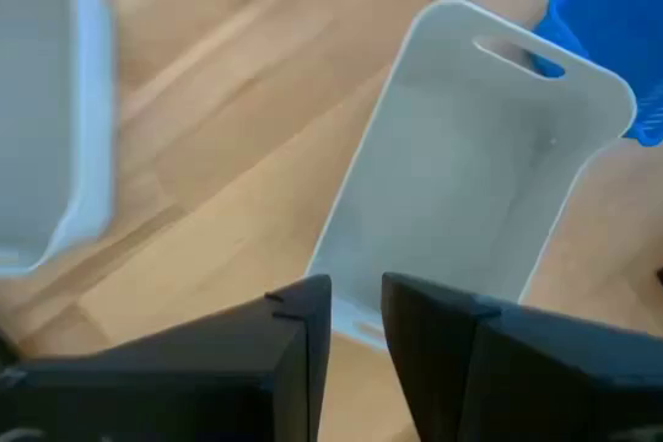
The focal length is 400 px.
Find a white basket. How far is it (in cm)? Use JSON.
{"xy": [486, 133], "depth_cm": 29.5}
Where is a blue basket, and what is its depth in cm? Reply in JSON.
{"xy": [639, 36], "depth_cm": 30.1}
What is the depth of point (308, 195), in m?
0.287
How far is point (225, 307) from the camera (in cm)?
28.7
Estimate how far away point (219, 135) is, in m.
0.279
